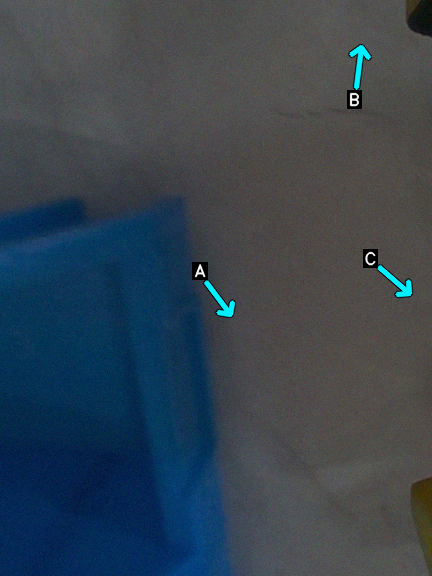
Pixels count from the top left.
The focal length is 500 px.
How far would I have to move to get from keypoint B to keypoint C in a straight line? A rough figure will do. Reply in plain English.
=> Roughly 10 cm in a straight line.
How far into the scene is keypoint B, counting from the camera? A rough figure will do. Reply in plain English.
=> 17 cm.
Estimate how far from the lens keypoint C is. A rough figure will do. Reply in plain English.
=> Depth: 20 cm.
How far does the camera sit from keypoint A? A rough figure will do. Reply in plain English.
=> 23 cm from the camera.
